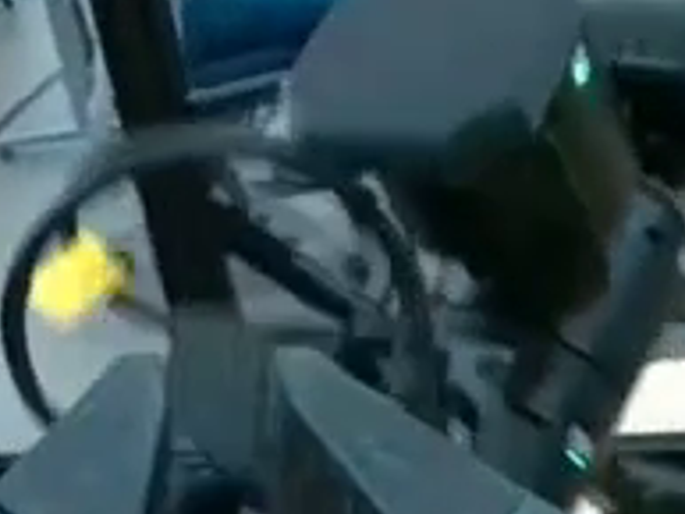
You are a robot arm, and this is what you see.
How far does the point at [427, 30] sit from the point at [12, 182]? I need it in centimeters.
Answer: 362.6
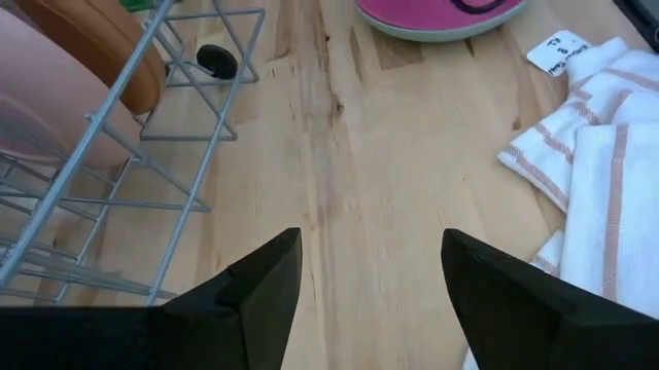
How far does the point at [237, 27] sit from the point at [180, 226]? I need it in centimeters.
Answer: 32.0
